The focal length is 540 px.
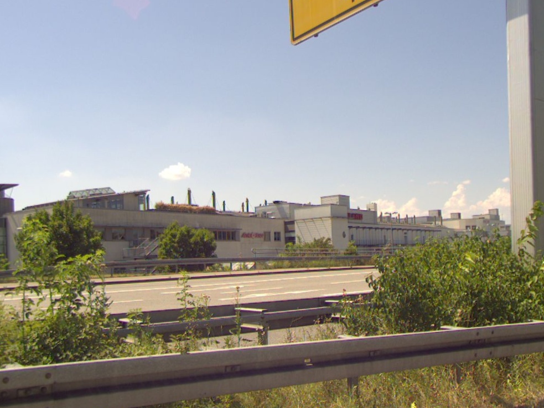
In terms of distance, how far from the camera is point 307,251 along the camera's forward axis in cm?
4051

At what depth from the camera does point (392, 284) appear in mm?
6232

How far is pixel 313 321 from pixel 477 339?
1669 millimetres

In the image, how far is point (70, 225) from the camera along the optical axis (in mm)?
34524

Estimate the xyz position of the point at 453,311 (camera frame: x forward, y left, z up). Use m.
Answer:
(6.28, -2.09, -1.20)

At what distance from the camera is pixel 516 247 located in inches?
288

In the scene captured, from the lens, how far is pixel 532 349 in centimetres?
585

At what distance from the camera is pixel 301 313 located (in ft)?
21.1

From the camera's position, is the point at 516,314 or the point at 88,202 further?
the point at 88,202

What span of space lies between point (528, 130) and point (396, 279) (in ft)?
9.85

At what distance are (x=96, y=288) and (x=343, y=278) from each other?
18655 mm

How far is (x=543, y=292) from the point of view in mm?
6355

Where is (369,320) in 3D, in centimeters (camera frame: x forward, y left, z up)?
(617, -110, -128)

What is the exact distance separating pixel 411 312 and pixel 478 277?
0.89 meters

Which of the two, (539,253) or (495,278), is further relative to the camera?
(539,253)

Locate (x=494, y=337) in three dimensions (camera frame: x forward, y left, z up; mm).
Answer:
(5243, -2144, -1240)

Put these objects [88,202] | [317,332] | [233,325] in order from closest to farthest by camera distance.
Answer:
1. [233,325]
2. [317,332]
3. [88,202]

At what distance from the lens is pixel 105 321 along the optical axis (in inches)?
165

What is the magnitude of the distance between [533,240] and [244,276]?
16867mm

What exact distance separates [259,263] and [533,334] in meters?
29.1

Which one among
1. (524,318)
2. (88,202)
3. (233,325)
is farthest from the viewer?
(88,202)

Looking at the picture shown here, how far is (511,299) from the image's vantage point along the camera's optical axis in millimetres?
6419

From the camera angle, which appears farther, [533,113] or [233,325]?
[533,113]
